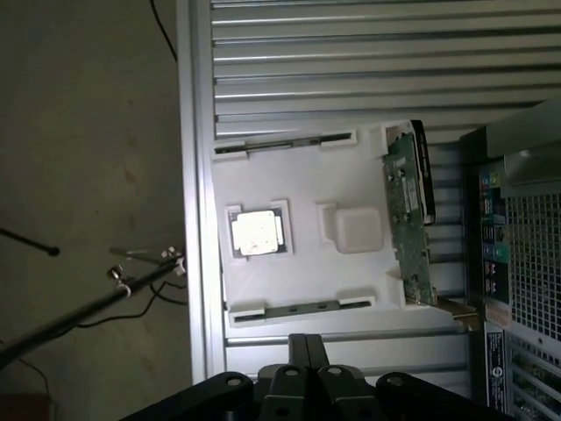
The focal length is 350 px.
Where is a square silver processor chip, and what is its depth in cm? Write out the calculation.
Position in the image: (258, 236)
Edges: (232, 236), (281, 229)
Apparent size = √((281 - 232)² + (236 - 229)²) = 49 px
Actual size ≈ 5.1 cm
Distance from the camera = focal length · actual size / apparent size = 350 · 5.1 / 49 = 36.4 cm
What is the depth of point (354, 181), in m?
0.361
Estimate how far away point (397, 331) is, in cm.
36.8
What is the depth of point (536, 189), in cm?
27.2
